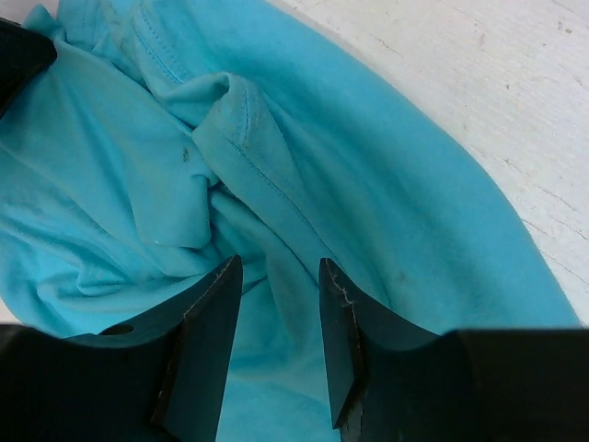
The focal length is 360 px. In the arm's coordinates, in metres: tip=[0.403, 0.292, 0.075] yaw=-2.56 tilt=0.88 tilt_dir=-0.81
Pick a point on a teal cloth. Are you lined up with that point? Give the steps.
Teal cloth: at (193, 133)
Going straight down, the gripper lands at: (297, 257)
Error right in the picture ≈ -0.049 m
Error up in the picture ≈ 0.061 m
Picture right, in the arm's axes = (cos(yaw), sin(yaw)) = (cos(-2.56), sin(-2.56)) = (-0.836, -0.549)
Picture up, in the arm's axes = (-sin(yaw), cos(yaw)) = (0.549, -0.836)
Move = error right × picture right + error up × picture up = -0.049 × (-0.836, -0.549) + 0.061 × (0.549, -0.836) = (0.074, -0.024) m
New position = tip + move = (0.403, 0.292) + (0.074, -0.024) = (0.477, 0.268) m
Distance to move = √(0.074² + (-0.024)²) = 0.078 m
Lined up (within 0.02 m)? 0.078 ≥ 0.02, so no
